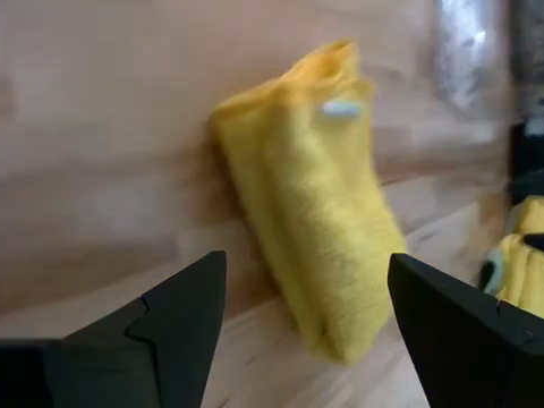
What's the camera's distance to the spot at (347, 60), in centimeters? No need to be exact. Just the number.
18
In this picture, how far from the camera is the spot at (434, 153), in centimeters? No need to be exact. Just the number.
34
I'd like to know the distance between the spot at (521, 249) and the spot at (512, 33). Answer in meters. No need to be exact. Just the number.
0.35
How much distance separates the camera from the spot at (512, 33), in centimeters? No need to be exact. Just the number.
58
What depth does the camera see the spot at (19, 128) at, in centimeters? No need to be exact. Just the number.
11
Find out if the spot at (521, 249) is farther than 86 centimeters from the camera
no
